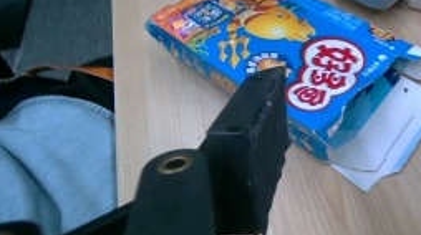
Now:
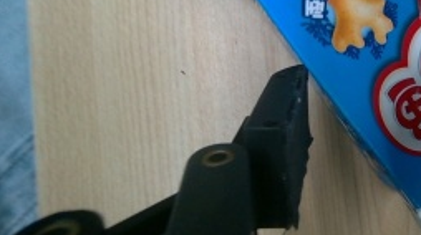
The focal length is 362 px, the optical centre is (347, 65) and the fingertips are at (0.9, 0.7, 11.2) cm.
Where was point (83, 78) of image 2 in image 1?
[145, 154]
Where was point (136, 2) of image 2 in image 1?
[172, 112]
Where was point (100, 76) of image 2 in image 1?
[154, 151]
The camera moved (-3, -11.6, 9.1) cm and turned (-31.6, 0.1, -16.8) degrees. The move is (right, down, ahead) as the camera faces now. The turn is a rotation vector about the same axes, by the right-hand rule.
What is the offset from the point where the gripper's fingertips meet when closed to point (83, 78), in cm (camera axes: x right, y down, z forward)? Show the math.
Same point in image 1: (145, 154)
Lens distortion: small
Without the rotation = (145, 154) rotated by (31.6, -0.1, 16.8) degrees = (143, -117)
Shift in y = -117 - 78 = -195 px
Pixels from centre = -117 - 65 = -182 px
Depth = (focal length × move down - pixels from centre × move ahead) / shift = (362 × (-11.6) - (-182) × 9.1) / (-195) = (-4199.2 - (-1656.2)) / (-195) = -2543 / (-195) = 13.0 cm
Right of the camera = (x - centre x) × depth / focal length = (83 - 347) × 13.0 / 362 = -9.5 cm
Down from the camera = (y - centre y) × depth / focal length = (78 - 65) × 13.0 / 362 = 0.5 cm
From the fingertips = (right, down, depth) - fingertips = (-9.5, 0.5, 13.0) - (0.9, 0.7, 11.2) = (-10.4, -0.2, 1.8) cm
Between the fingers? no
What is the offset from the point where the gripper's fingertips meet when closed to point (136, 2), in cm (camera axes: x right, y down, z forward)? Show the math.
Same point in image 1: (172, 112)
Lens distortion: small
Without the rotation = (172, 112) rotated by (31.6, -0.1, 16.8) degrees = (173, -158)
Shift in y = -158 - 2 = -160 px
Pixels from centre = -158 - 65 = -223 px
Depth = (focal length × move down - pixels from centre × move ahead) / shift = (362 × (-11.6) - (-223) × 9.1) / (-160) = (-4199.2 - (-2029.3)) / (-160) = -2169.9 / (-160) = 13.6 cm
Right of the camera = (x - centre x) × depth / focal length = (136 - 347) × 13.6 / 362 = -7.9 cm
Down from the camera = (y - centre y) × depth / focal length = (2 - 65) × 13.6 / 362 = -2.4 cm
From the fingertips = (right, down, depth) - fingertips = (-7.9, -2.4, 13.6) - (0.9, 0.7, 11.2) = (-8.8, -3.1, 2.4) cm
Between the fingers? no
